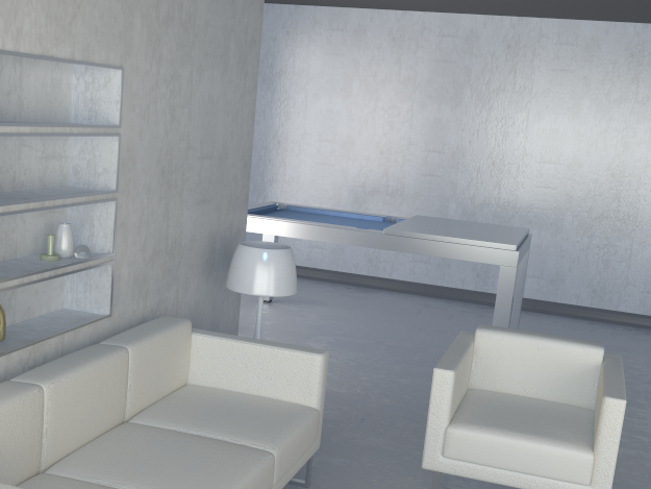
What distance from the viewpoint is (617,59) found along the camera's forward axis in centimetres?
789

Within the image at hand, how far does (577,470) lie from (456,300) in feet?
15.9

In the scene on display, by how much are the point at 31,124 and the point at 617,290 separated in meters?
6.17

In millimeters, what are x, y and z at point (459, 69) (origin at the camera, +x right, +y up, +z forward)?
(1167, 1519, 8241)

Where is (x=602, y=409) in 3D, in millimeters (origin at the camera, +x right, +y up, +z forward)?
(1073, -640, 3604)

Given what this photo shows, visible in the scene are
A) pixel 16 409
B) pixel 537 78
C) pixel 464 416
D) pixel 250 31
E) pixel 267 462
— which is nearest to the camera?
pixel 16 409

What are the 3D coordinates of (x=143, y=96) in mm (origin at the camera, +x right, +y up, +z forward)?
(-741, 599, 3764)

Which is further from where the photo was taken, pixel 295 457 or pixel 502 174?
pixel 502 174

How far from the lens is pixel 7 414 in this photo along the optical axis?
2666mm

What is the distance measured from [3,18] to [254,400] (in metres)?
1.78

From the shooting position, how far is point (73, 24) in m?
3.21

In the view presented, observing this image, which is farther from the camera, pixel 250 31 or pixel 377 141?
pixel 377 141

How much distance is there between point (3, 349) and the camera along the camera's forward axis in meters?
3.08

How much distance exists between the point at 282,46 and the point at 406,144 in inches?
58.2

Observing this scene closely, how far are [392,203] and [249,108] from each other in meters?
3.76

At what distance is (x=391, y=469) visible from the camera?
4.20m

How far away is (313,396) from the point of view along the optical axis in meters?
3.83

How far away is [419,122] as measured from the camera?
8.39 metres

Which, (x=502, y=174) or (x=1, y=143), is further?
(x=502, y=174)

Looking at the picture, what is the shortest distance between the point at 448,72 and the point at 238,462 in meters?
5.79

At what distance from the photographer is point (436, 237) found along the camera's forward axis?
6.04 metres

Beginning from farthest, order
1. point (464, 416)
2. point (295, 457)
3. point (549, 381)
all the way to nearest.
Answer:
point (549, 381) > point (464, 416) > point (295, 457)

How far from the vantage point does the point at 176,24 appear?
3980mm
